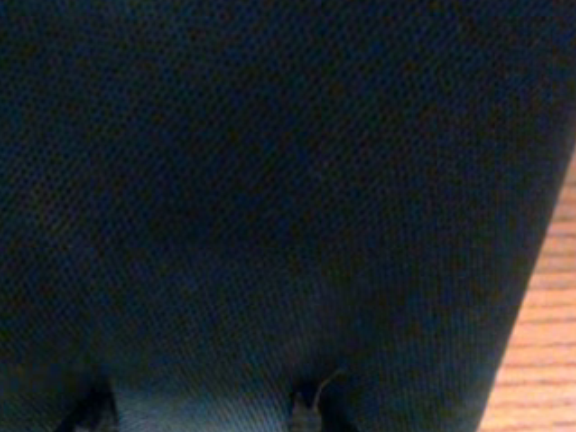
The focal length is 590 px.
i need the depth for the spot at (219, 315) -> 10.3 cm
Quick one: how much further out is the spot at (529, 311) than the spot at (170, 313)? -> 3.4 cm
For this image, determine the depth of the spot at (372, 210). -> 10.4 cm
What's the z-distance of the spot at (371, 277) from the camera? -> 10.9 cm
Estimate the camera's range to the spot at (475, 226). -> 11.3 cm
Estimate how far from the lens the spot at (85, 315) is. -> 9.8 cm
